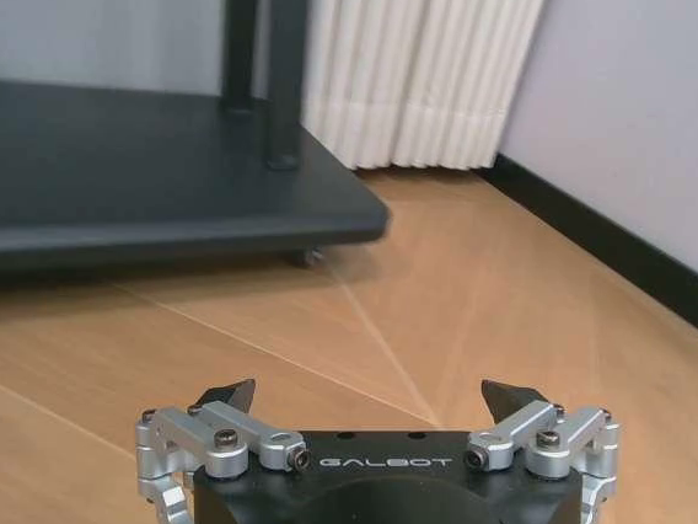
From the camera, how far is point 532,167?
844 millimetres

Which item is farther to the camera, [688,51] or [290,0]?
[688,51]

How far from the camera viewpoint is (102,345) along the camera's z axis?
15.67 inches

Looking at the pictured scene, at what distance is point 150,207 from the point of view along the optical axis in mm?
434

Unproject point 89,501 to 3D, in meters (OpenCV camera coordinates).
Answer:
(-0.160, 0.148, 0.288)

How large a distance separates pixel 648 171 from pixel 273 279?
53.7 cm

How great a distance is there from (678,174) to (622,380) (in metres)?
0.314

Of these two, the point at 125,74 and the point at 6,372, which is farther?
the point at 125,74

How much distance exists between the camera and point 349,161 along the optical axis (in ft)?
2.519

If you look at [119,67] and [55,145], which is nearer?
[55,145]

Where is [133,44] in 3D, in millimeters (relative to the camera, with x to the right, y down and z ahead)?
(-316, -318, 710)

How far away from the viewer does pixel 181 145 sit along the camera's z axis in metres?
0.566

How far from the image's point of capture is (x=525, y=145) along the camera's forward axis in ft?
2.807

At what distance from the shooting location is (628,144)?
0.690 metres

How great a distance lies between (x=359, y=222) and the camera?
49.5 centimetres

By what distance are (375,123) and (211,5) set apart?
298 millimetres

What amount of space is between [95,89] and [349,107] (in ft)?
1.184
